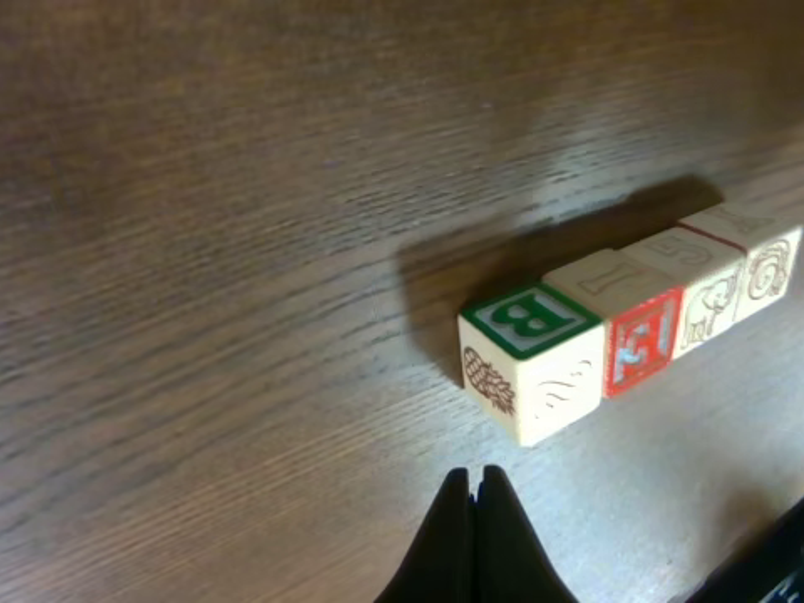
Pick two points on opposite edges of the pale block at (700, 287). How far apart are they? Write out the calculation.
Actual size ≈ 3.9 cm
Edges: (672, 227), (721, 332)
Size in the image = √((721 − 672)² + (332 − 227)²) = 116 px
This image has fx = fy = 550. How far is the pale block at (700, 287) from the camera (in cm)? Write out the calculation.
Depth = focal length × actual size ÷ size in the image = 550 × 3.9 ÷ 116 = 18.5 cm
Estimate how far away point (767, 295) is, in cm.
19.0
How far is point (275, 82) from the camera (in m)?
0.106
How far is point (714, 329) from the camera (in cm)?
17.9
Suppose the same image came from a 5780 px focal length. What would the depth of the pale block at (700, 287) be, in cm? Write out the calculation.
Depth = focal length × actual size ÷ size in the image = 5780 × 3.9 ÷ 116 = 194.3 cm
